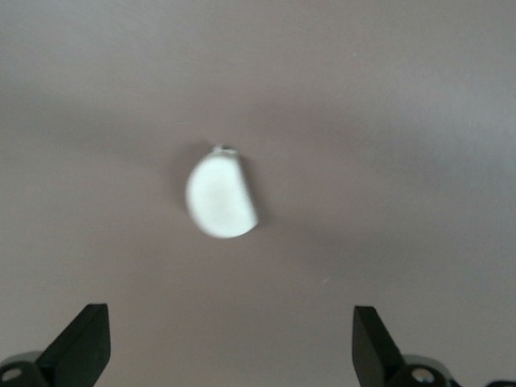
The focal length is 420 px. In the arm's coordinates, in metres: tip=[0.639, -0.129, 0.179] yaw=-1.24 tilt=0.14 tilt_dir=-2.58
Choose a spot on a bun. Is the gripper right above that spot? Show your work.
Bun: at (221, 197)
Where the gripper would land: (236, 210)
Offset right in the image: about -0.010 m
Offset up in the image: about 0.011 m
Image right, in the arm's axes = (cos(yaw), sin(yaw)) = (cos(-1.24), sin(-1.24)) = (0.325, -0.946)
Image up, in the arm's axes = (-sin(yaw), cos(yaw)) = (0.946, 0.325)
Move = offset right * image right + offset up * image up = -0.010 * (0.325, -0.946) + 0.011 * (0.946, 0.325) = (0.007, 0.013) m
New position = tip + move = (0.639, -0.129) + (0.007, 0.013) = (0.646, -0.116) m
Length of the move = sqrt(0.007^2 + 0.013^2) = 0.015 m
Lined up (within 0.02 m)? 0.015 < 0.02, so yes
